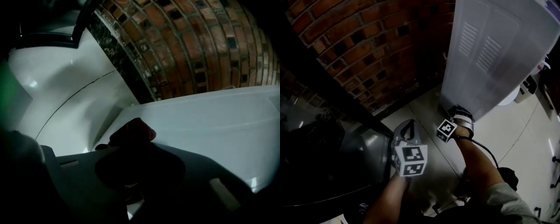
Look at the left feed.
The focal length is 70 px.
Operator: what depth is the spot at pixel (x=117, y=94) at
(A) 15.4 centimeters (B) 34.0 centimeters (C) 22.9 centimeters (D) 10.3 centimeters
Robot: B
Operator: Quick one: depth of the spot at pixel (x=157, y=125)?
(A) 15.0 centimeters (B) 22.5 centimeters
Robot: A
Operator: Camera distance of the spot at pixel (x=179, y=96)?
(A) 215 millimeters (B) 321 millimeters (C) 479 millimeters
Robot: B
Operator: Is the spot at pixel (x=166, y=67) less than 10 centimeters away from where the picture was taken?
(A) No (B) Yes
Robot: A
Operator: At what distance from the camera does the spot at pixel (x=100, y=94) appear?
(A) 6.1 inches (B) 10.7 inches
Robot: B
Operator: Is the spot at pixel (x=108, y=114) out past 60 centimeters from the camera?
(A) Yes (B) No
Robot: B
